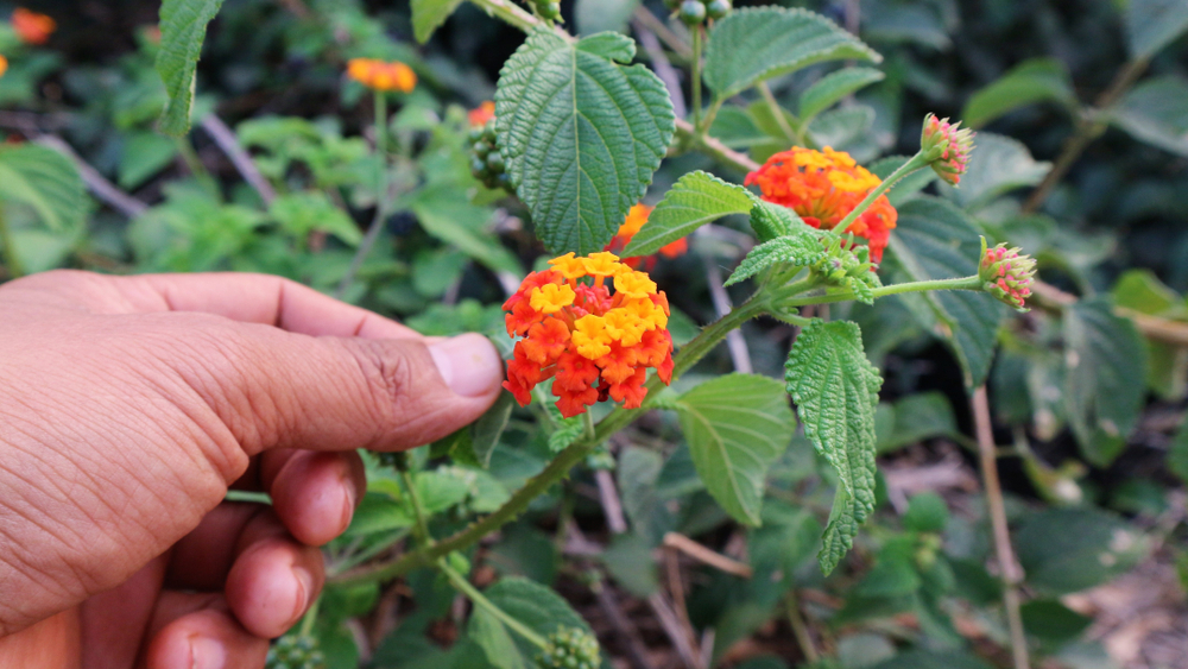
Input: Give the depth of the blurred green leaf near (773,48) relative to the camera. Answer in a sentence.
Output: From the lens, the blurred green leaf near (773,48) is about 9.4 inches away.
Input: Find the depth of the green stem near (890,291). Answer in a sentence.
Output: Looking through the camera, the green stem near (890,291) is about 6.1 inches away.
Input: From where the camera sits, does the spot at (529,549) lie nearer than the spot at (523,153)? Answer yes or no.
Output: No.
